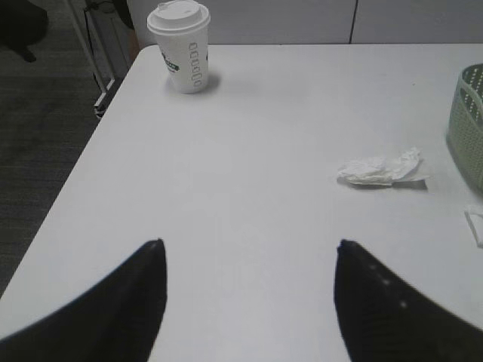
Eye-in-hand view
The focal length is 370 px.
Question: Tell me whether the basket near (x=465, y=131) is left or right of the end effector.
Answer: right

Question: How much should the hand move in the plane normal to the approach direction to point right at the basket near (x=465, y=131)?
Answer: right by 248 millimeters; down by 35 millimeters

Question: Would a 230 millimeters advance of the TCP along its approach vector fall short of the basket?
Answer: yes

